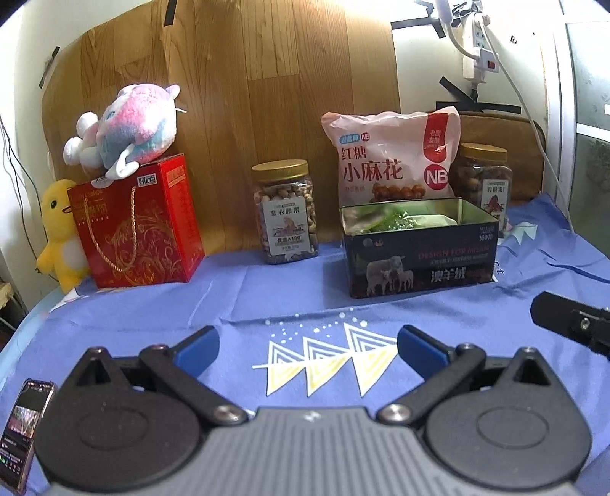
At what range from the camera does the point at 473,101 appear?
425 millimetres

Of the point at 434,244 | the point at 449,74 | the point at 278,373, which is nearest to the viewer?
the point at 278,373

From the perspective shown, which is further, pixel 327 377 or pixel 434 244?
pixel 434 244

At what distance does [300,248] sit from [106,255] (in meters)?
0.34

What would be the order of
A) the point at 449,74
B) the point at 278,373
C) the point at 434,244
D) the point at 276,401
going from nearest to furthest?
1. the point at 276,401
2. the point at 278,373
3. the point at 434,244
4. the point at 449,74

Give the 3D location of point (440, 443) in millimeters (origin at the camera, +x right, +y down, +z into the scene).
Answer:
(27, 38, 46)

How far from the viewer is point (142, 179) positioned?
1.138 feet

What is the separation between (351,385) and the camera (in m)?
0.23

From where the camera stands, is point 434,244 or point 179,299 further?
point 179,299

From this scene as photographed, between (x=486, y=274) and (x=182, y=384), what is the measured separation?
37.2 centimetres

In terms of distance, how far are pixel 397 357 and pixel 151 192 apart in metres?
0.38

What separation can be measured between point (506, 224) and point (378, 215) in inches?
10.21

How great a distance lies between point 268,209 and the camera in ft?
1.36

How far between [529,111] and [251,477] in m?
0.74

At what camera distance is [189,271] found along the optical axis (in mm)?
435

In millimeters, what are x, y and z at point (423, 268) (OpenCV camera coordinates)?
(133, 8, 324)

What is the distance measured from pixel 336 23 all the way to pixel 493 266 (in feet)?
1.51

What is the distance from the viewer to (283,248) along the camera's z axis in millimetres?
446

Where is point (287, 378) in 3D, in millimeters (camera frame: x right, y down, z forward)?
(-23, 106, 244)

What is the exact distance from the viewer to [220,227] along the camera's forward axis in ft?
1.72

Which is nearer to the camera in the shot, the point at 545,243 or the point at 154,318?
the point at 154,318

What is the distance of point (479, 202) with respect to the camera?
0.42 meters

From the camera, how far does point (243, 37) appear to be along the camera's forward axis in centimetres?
35.9
